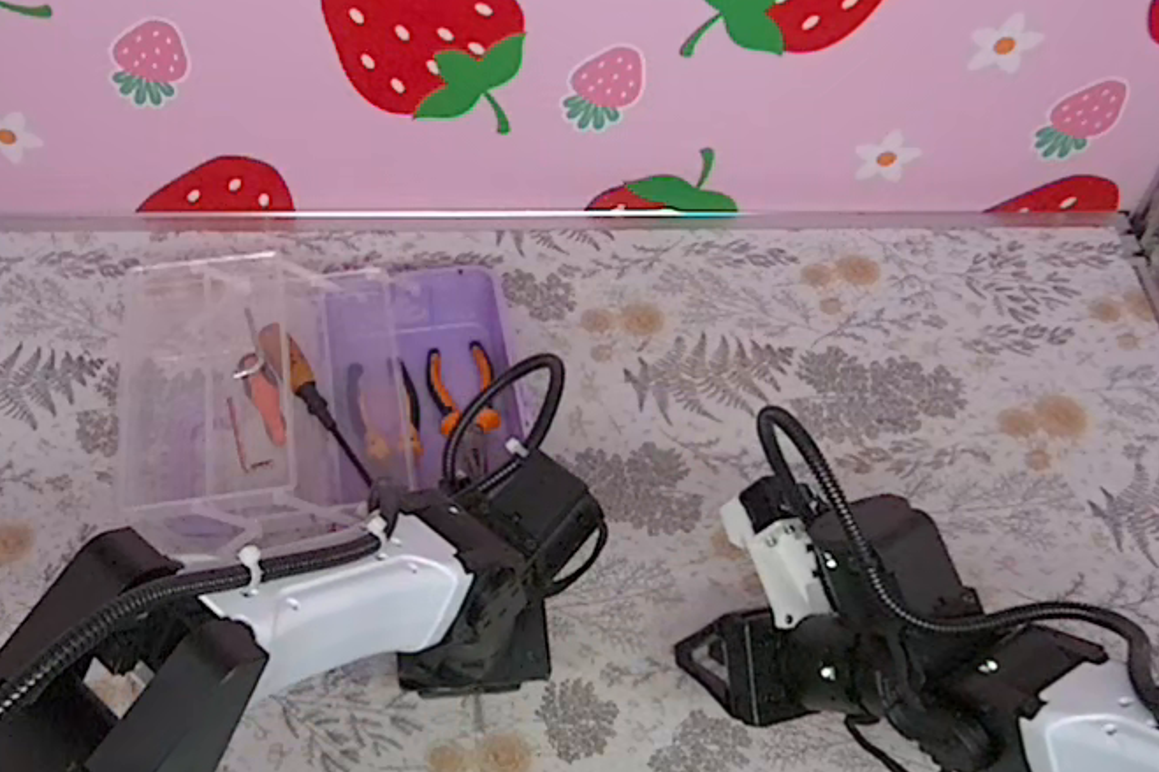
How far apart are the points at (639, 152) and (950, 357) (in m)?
0.338
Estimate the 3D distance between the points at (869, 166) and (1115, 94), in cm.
22.4
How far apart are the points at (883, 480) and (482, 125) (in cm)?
47.8
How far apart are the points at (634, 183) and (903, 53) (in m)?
0.269
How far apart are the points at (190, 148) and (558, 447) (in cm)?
45.6
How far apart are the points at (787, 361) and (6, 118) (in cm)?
74.5
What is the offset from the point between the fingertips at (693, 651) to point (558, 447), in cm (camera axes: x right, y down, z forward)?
-8.0, -12.3, 20.3
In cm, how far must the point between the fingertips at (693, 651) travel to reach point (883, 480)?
27.3
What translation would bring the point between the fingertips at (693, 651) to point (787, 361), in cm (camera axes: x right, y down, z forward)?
12.6, -19.5, 26.0
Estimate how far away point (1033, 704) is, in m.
0.615
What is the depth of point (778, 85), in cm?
115.3
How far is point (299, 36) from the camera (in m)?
1.122
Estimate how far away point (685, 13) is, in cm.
110.9
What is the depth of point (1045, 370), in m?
1.136
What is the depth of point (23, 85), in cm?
114.2
